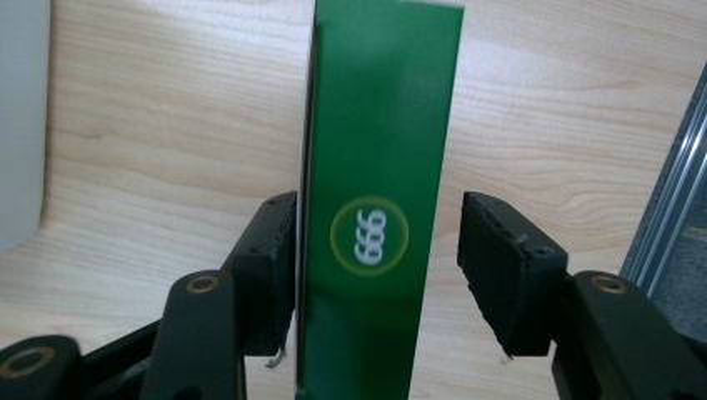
The estimated depth of the spot at (247, 67) from the camera is twenty centimetres.
The z-distance from the camera to the spot at (60, 132) is twenty centimetres.
From where the picture was taken, the spot at (197, 300) is about six centimetres away.
The spot at (19, 62) sits seventeen centimetres from the camera.
